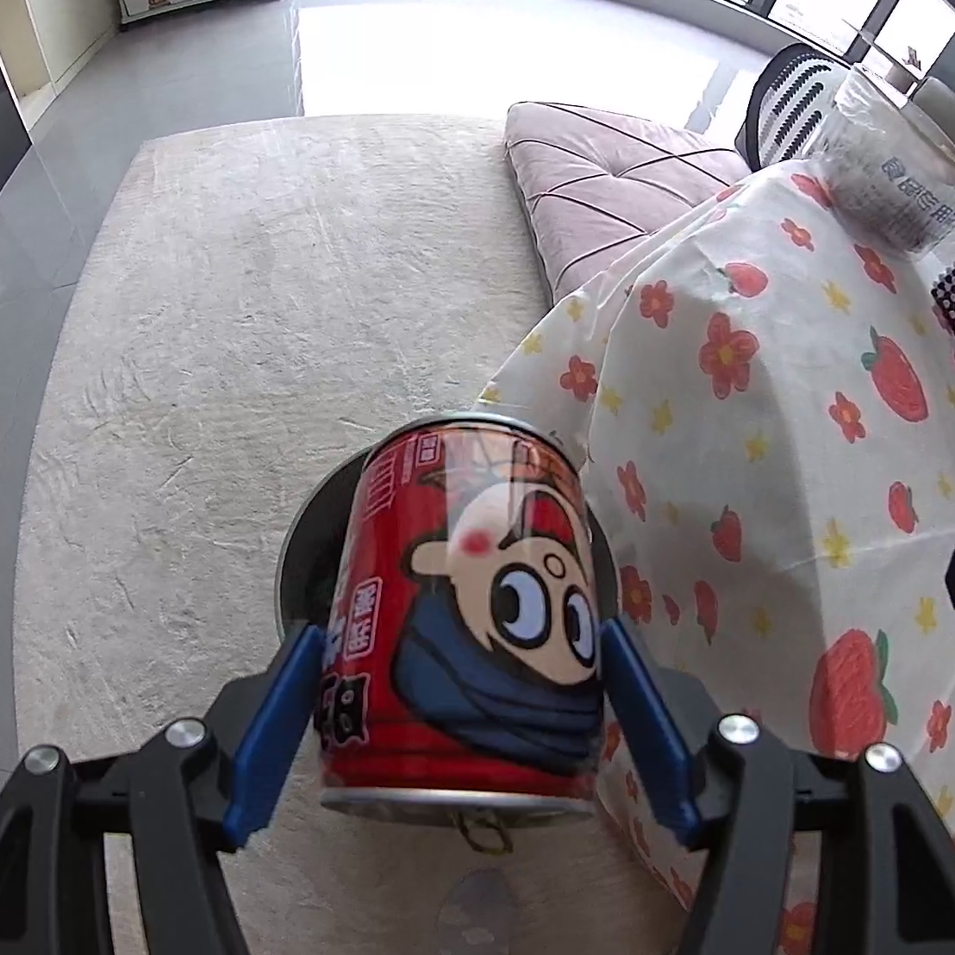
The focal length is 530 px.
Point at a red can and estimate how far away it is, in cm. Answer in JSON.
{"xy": [460, 688], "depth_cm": 8.3}
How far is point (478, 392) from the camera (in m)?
0.689
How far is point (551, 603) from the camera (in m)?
0.098
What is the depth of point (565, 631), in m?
0.097
